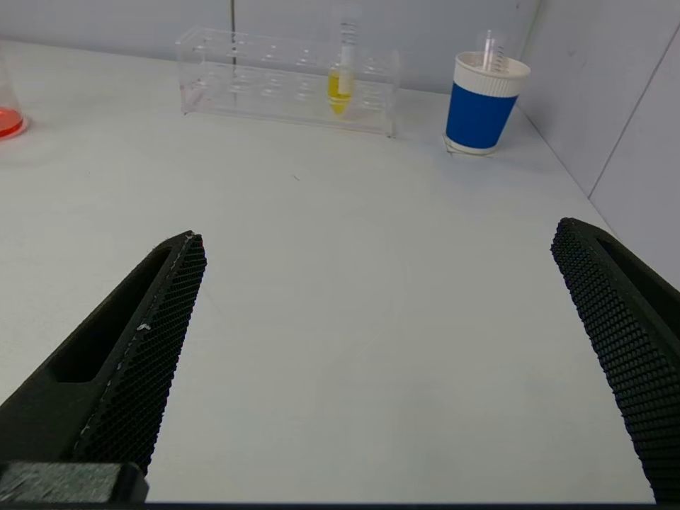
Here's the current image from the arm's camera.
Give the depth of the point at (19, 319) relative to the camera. 26.5 cm
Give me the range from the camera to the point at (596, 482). 22.5 cm
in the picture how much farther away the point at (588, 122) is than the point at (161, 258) 36.4 cm
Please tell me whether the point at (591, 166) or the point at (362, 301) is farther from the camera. The point at (591, 166)
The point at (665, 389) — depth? 7.8 cm
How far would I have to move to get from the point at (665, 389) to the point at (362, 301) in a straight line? 23.6 cm
